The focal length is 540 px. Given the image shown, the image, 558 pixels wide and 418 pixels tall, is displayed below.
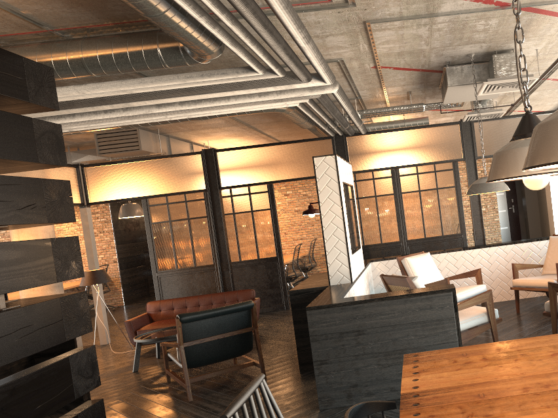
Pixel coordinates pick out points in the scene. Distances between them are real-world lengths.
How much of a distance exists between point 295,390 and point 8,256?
2.48 meters

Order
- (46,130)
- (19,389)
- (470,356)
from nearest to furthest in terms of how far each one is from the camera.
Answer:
(470,356), (19,389), (46,130)

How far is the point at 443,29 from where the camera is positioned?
4.90 metres

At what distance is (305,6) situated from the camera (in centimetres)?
429

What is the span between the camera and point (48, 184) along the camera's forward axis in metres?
4.13

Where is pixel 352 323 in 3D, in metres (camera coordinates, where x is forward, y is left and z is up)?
(4.26, -0.56, -0.90)

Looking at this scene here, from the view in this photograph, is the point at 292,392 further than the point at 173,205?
No

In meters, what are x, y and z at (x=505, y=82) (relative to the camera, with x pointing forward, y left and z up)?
(5.54, -2.39, 1.39)

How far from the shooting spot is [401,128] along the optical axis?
8.24 metres

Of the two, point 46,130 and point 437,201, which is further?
point 437,201

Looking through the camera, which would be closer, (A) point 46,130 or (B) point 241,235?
(A) point 46,130

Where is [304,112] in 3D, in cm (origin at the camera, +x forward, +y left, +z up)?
(641, -29, 110)

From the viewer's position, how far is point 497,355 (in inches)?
88.9

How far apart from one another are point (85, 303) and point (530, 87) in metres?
4.83

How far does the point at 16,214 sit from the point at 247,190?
20.4ft

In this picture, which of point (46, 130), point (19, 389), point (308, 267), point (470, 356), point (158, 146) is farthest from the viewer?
point (308, 267)

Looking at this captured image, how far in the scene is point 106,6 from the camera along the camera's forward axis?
4.23 m

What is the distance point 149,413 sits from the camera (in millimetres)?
5209

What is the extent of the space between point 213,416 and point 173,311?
371 centimetres

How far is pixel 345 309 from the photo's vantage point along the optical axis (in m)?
4.27

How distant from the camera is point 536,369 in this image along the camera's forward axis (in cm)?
197

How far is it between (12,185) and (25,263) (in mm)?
466

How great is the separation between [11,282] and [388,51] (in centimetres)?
374
